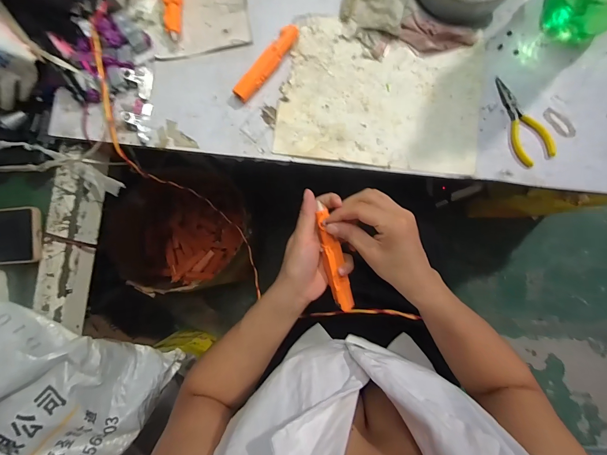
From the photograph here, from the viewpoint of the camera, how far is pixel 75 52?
41.8 centimetres

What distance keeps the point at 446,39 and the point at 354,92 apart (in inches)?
5.53

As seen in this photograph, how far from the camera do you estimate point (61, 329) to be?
42.4 cm

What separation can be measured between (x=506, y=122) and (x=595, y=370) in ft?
3.355

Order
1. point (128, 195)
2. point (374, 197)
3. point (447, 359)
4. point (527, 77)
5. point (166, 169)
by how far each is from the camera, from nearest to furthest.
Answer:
point (374, 197)
point (447, 359)
point (527, 77)
point (166, 169)
point (128, 195)

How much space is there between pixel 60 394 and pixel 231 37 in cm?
52.6

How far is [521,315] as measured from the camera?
1.035 metres

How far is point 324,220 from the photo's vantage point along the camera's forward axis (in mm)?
337

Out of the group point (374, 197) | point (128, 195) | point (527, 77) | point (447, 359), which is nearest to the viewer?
point (374, 197)

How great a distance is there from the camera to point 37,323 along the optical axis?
1.348 ft

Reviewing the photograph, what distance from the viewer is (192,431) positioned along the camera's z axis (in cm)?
29.6

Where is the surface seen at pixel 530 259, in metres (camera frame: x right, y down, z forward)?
(0.736, 0.102, 1.011)

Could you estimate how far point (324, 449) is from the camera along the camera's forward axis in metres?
0.229

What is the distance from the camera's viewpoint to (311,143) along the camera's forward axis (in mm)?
425

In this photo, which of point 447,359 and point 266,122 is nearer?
point 447,359

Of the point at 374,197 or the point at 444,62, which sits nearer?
the point at 374,197

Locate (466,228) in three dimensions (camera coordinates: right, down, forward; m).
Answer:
(0.543, 0.004, 1.035)

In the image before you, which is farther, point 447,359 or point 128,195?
point 128,195

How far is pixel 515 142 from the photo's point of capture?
42.0 cm

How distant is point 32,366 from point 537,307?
127.1 centimetres

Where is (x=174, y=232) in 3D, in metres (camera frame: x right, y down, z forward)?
(-0.377, 0.015, 0.907)

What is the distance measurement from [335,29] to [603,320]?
120.7 centimetres

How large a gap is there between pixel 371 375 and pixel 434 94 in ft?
1.223
